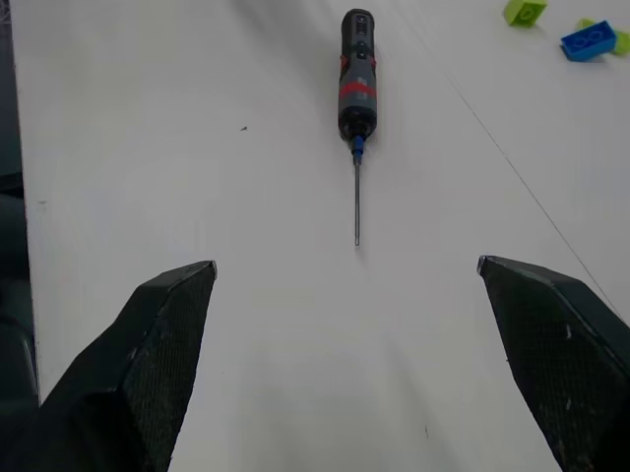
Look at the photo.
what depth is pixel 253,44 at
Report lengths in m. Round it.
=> 0.37 m
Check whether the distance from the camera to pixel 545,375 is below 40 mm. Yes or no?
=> no
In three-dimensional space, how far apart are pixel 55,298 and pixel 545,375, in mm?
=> 260 mm
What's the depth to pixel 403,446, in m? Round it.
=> 0.22 m
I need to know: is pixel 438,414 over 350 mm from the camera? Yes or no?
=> no
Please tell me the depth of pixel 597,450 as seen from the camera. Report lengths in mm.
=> 62 mm
